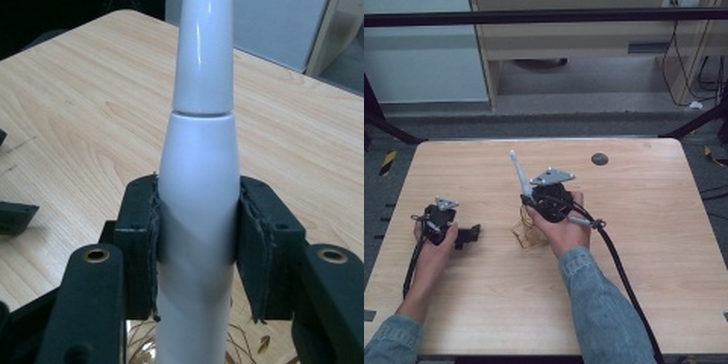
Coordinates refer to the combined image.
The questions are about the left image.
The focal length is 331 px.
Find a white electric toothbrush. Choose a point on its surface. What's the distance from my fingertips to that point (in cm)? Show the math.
Where the fingertips would meet: pixel (193, 200), depth: about 11.2 cm
White electric toothbrush: pixel (199, 152), depth: about 8.6 cm
Ahead = object depth - fingertip depth = 8.6 - 11.2 = -2.6 cm
Right of the fingertips: about -0.1 cm
Down from the fingertips: about -1.4 cm
Distance = sqrt(ahead^2 + right^2 + down^2) = sqrt((-2.6)^2 + (-0.1)^2 + (-1.4)^2) = 3.0 cm
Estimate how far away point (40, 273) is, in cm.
22.0
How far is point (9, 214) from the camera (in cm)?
21.6
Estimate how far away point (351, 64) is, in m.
1.471
